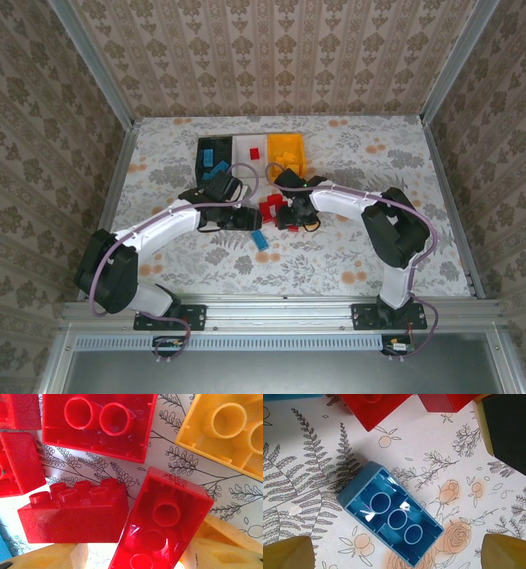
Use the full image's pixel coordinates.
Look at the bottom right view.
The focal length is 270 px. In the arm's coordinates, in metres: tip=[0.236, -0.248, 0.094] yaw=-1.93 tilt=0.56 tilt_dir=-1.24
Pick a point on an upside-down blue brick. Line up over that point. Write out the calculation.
Upside-down blue brick: at (390, 514)
Where the gripper would land: (348, 501)
Error right in the picture ≈ 0.024 m
Error up in the picture ≈ -0.011 m
Picture right, in the arm's axes = (cos(yaw), sin(yaw)) = (cos(-1.93), sin(-1.93)) = (-0.352, -0.936)
Picture up, in the arm's axes = (-sin(yaw), cos(yaw)) = (0.936, -0.352)
Move = error right × picture right + error up × picture up = 0.024 × (-0.352, -0.936) + (-0.011) × (0.936, -0.352) = (-0.019, -0.019) m
New position = tip + move = (0.236, -0.248) + (-0.019, -0.019) = (0.217, -0.267) m
Length of the move = √((-0.019)² + (-0.019)²) = 0.027 m
Lined up to begin with (within 0.02 m)? 0.027 ≥ 0.02, so no
